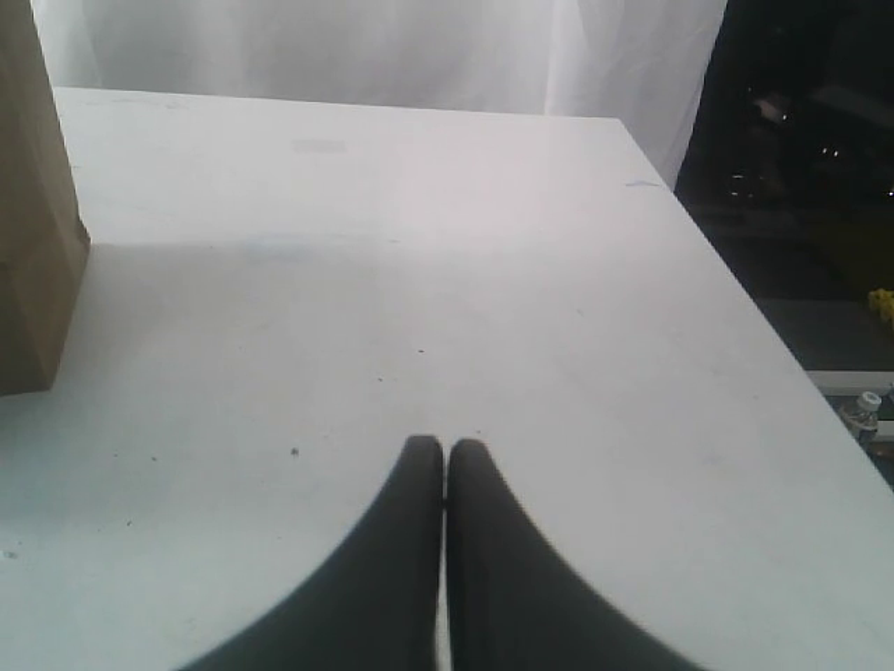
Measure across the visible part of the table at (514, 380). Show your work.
Real span ≈ 42.5 cm
Edges: (57, 380), (808, 380)
Span in pixels = 808 - 57 = 751 px
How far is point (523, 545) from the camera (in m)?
0.083
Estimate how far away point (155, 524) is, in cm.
29.9
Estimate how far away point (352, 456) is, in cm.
33.9
